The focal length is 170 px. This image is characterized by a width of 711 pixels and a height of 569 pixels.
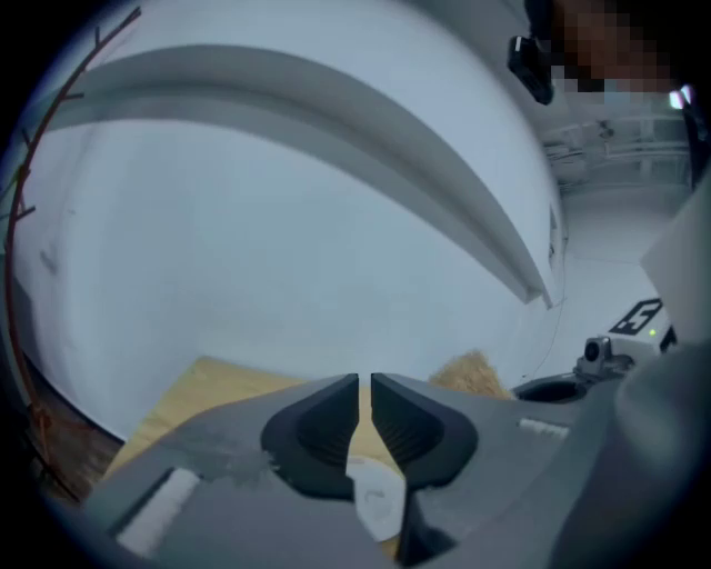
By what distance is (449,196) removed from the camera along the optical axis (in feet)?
1.70

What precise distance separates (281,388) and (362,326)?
287mm

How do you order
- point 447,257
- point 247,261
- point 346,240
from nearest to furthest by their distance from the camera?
point 247,261, point 346,240, point 447,257

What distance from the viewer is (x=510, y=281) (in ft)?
2.68

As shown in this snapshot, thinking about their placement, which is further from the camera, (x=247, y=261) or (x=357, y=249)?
(x=357, y=249)

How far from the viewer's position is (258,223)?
0.36 metres

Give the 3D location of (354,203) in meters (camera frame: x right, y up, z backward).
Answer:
(-0.009, 0.237, -0.446)

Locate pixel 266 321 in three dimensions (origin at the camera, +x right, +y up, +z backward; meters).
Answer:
(-0.241, -0.090, -0.402)

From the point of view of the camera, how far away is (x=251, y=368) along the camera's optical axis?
395 mm

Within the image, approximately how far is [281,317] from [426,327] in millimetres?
489

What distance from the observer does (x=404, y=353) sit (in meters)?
0.56

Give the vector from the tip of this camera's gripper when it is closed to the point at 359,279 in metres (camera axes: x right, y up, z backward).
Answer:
(-0.004, 0.076, -0.372)

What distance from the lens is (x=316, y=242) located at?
42.5 cm

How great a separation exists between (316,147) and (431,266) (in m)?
0.53

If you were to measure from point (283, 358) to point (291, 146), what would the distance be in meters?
0.59

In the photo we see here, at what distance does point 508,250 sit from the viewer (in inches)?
26.73

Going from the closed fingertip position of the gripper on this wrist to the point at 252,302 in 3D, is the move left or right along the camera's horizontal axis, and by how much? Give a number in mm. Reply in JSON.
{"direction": "left", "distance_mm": 276}

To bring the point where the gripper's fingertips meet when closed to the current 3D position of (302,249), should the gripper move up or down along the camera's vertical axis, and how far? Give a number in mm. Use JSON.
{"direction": "up", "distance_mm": 152}

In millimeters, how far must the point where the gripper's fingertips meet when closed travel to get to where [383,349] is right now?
455

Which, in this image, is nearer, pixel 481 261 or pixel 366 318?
pixel 366 318

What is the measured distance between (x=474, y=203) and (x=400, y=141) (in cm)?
34.3

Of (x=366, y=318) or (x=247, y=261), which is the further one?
(x=366, y=318)

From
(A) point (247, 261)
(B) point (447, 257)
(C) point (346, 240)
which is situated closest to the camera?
(A) point (247, 261)

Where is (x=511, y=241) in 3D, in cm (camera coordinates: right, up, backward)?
(70.7, 21.1, -59.9)

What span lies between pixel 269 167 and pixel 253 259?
24.4 cm

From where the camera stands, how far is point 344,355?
49.0 cm

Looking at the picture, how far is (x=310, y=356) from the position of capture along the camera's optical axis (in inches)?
17.89
